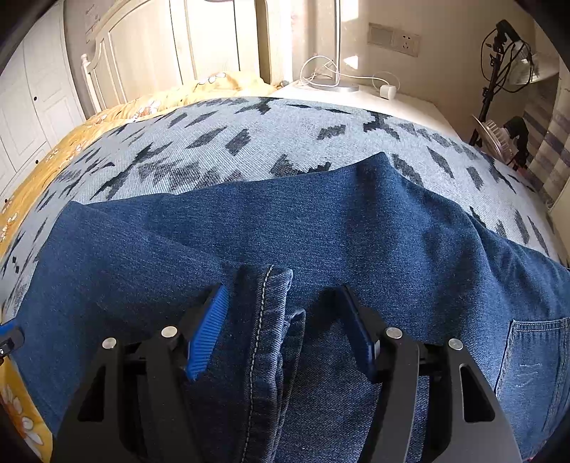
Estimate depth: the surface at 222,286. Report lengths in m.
0.109

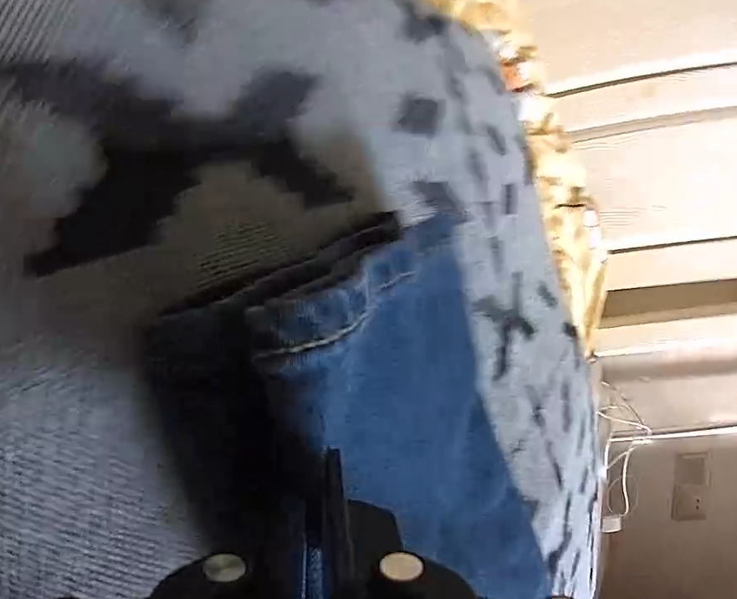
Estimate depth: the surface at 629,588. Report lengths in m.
1.044

